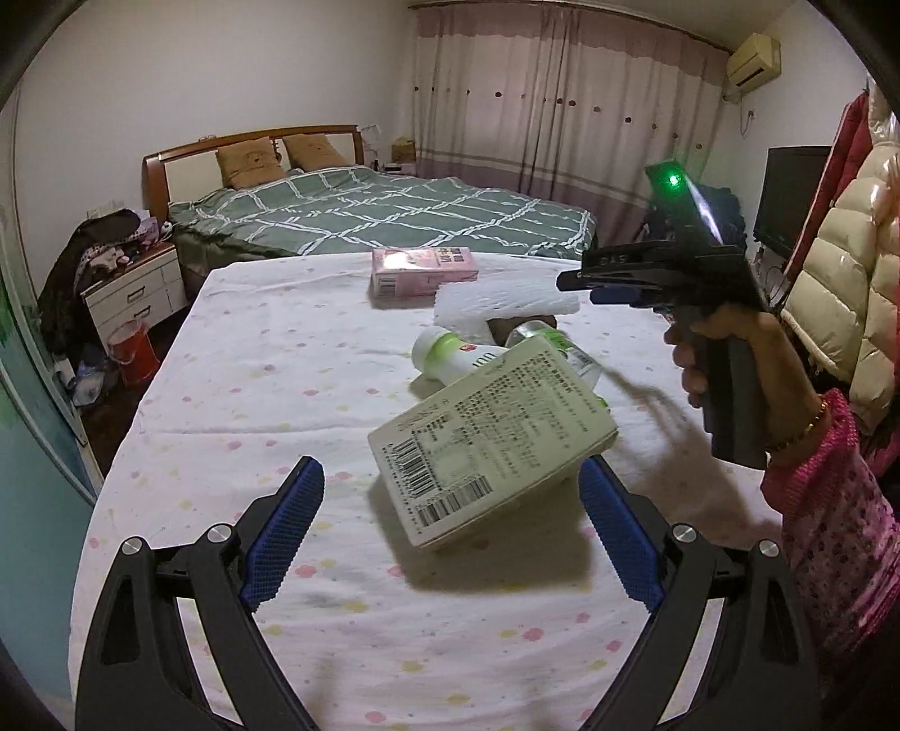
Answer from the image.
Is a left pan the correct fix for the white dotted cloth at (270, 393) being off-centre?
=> yes
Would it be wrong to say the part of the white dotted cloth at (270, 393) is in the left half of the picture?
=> no
